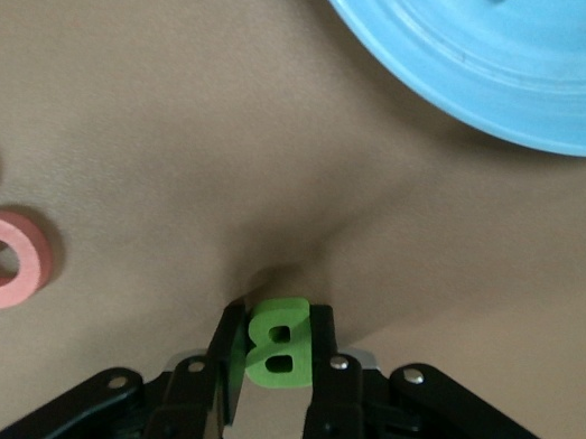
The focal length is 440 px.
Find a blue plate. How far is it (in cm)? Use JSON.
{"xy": [548, 66], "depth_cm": 13.5}
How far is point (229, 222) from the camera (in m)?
0.150
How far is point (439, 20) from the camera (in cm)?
13.1
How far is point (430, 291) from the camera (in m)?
0.157
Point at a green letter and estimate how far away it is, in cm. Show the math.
Position in the image: (279, 327)
Opposite edges: (277, 299), (279, 387)
Size in pixels = √((279 - 277)² + (387 - 299)²) = 88 px
True size ≈ 3.1 cm
Distance = focal length × true size / size in pixels = 440 × 3.1 / 88 = 15.5 cm
